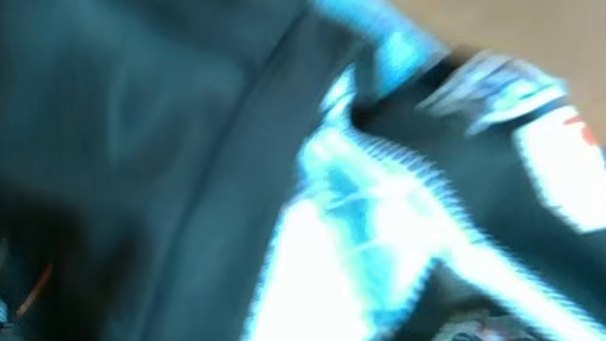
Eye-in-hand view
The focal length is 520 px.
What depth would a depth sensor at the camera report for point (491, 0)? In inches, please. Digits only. 8.6
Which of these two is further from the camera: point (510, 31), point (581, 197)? point (510, 31)
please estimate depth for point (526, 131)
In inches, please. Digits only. 5.2
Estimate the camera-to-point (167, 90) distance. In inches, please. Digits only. 4.8
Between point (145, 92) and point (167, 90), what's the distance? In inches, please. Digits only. 0.2
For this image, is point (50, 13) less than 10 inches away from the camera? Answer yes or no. Yes
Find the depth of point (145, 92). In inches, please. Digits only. 4.7
